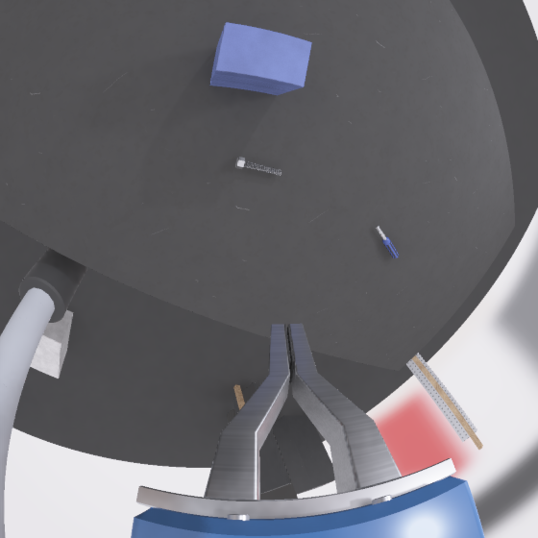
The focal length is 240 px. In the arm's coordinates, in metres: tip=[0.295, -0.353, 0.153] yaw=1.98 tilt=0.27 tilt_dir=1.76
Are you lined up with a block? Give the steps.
Block: at (259, 60)
Where the gripper would land: (222, 197)
Gap right in the picture ≈ 0.030 m
Gap up in the picture ≈ 0.149 m
Picture right, in the arm's axes = (cos(yaw), sin(yaw)) = (cos(1.98), sin(1.98)) = (-0.398, 0.917)
Picture up, in the arm's axes = (-sin(yaw), cos(yaw)) = (-0.917, -0.398)
Move = gap right × picture right + gap up × picture up = 0.030 × (-0.398, 0.917) + 0.149 × (-0.917, -0.398) = (-0.149, -0.032) m
Target = tip + move = (0.295, -0.353) + (-0.149, -0.032) = (0.146, -0.385) m
Length of the move = √((-0.149)² + (-0.032)²) = 0.152 m
Lined up (within 0.02 m)? 0.152 ≥ 0.02, so no
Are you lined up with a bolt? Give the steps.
Bolt: at (256, 166)
Where the gripper would land: (222, 197)
Gap right in the picture ≈ 0.041 m
Gap up in the picture ≈ 0.038 m
Picture right, in the arm's axes = (cos(yaw), sin(yaw)) = (cos(1.98), sin(1.98)) = (-0.398, 0.917)
Picture up, in the arm's axes = (-sin(yaw), cos(yaw)) = (-0.917, -0.398)
Move = gap right × picture right + gap up × picture up = 0.041 × (-0.398, 0.917) + 0.038 × (-0.917, -0.398) = (-0.051, 0.022) m
Target = tip + move = (0.295, -0.353) + (-0.051, 0.022) = (0.244, -0.331) m
Length of the move = √((-0.051)² + 0.022²) = 0.056 m
Lined up (within 0.02 m)? 0.056 ≥ 0.02, so no
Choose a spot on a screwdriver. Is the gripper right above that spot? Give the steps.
Screwdriver: at (388, 244)
Where the gripper would land: (222, 197)
Gap right in the picture ≈ 0.278 m
Gap up in the picture ≈ -0.096 m
Picture right, in the arm's axes = (cos(yaw), sin(yaw)) = (cos(1.98), sin(1.98)) = (-0.398, 0.917)
Picture up, in the arm's axes = (-sin(yaw), cos(yaw)) = (-0.917, -0.398)
Move = gap right × picture right + gap up × picture up = 0.278 × (-0.398, 0.917) + (-0.096) × (-0.917, -0.398) = (-0.023, 0.293) m
Target = tip + move = (0.295, -0.353) + (-0.023, 0.293) = (0.272, -0.060) m
Length of the move = √((-0.023)² + 0.293²) = 0.294 m
Lined up (within 0.02 m)? 0.294 ≥ 0.02, so no
